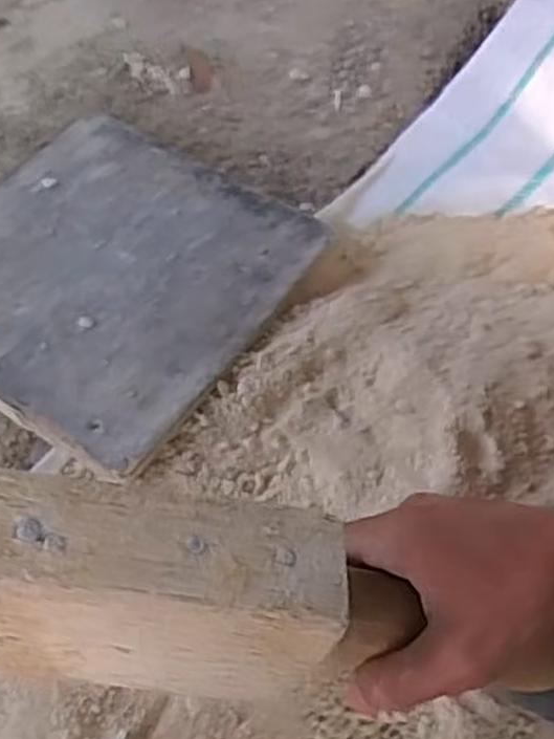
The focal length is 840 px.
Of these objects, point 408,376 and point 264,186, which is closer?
point 408,376

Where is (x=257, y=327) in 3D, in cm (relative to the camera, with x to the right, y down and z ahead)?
(-1.4, -2.7, 56.3)

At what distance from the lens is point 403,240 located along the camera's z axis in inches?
25.04

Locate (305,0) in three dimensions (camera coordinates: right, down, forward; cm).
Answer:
(2.4, -32.3, 76.4)

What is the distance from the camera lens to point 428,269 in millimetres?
612

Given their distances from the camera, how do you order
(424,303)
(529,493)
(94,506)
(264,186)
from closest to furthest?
(94,506) → (529,493) → (424,303) → (264,186)

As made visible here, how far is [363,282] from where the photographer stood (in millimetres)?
604

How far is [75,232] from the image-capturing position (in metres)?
0.61

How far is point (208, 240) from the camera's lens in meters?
0.60

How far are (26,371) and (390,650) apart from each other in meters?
0.32

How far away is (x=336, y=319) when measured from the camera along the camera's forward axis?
1.850 feet

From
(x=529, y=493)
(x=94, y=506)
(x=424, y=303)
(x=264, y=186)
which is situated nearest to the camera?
(x=94, y=506)

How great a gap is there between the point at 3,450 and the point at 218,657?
11.35 inches

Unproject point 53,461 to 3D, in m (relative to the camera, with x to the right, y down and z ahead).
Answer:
(-0.141, 0.059, 0.520)

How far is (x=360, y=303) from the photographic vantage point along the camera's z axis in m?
0.57

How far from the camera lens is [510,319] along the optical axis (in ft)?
1.87

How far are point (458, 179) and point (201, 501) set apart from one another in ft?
1.47

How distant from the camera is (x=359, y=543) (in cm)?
34.5

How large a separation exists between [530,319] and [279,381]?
17.4cm

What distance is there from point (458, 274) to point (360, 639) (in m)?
0.34

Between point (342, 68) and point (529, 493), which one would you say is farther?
point (342, 68)

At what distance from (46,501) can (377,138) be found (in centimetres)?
50.5

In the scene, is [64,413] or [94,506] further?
[64,413]
